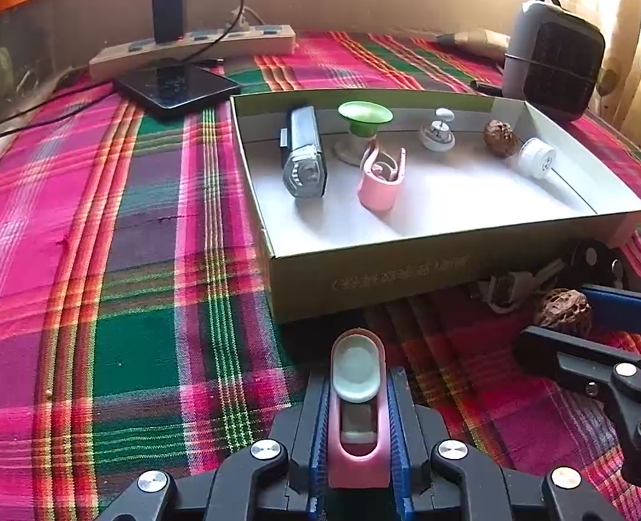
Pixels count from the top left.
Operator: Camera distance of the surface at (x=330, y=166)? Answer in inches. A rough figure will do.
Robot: 9 in.
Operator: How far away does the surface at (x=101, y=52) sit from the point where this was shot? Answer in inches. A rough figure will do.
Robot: Somewhere near 14 in.
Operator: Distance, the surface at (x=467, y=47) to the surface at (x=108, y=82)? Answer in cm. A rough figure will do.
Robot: They're about 51 cm apart.
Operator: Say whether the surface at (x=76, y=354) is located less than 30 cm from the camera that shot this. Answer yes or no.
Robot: yes
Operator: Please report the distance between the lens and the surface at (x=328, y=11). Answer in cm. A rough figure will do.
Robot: That's 51 cm.
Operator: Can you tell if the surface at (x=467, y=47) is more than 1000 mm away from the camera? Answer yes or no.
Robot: no
